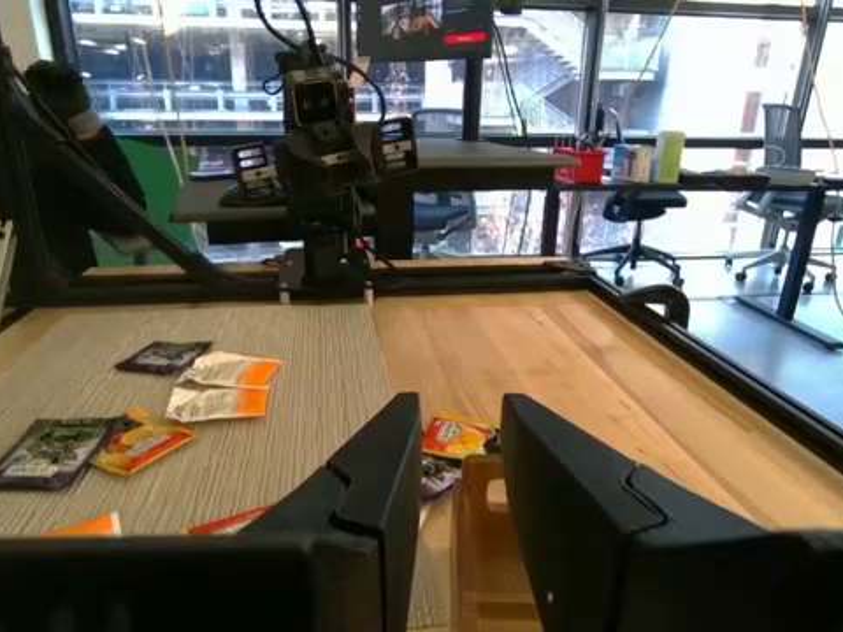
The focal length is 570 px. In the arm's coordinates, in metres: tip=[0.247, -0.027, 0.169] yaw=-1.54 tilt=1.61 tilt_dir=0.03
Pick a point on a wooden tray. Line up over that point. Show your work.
Wooden tray: at (494, 599)
Spot straight below the gripper: below the picture
Error right in the picture ~ 0.024 m
Error up in the picture ~ 0.101 m
Picture right, in the arm's axes = (cos(yaw), sin(yaw)) = (cos(-1.54), sin(-1.54)) = (0.031, -1.000)
Picture up, in the arm's axes = (-sin(yaw), cos(yaw)) = (1.000, 0.031)
Move = error right * picture right + error up * picture up = 0.024 * (0.031, -1.000) + 0.101 * (1.000, 0.031) = (0.102, -0.021) m
Target = tip + move = (0.247, -0.027) + (0.102, -0.021) = (0.349, -0.048) m
Distance to move = sqrt(0.102**2 + (-0.021)**2) = 0.104 m
Lined up before the move (within 0.02 m)? 0.104 >= 0.02, so no
